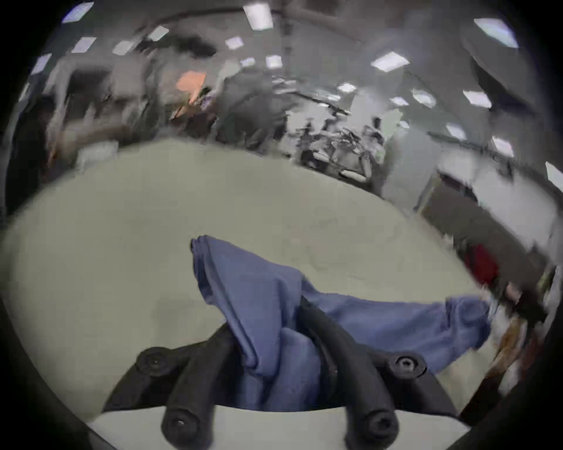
- Depth-wise, how much farther is pixel (x=152, y=127) than pixel (x=260, y=96), in millimeters? Answer in JSON.
- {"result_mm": 151}
- Depth-wise, how much farther is pixel (x=393, y=105) than pixel (x=391, y=164), in millimeters? Answer in JSON.
- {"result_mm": 2189}
- Depth-wise, how much farther is pixel (x=319, y=92) than pixel (x=185, y=250), in millimeters? Answer in JSON.
- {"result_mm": 5363}
- I'd like the distance from the camera to pixel (x=379, y=273). Give it in millimeters. Answer in JSON.
- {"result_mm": 302}
- Between pixel (x=260, y=96) and pixel (x=152, y=127), how far is it, in millimeters? Answer in JSON.
- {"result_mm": 982}
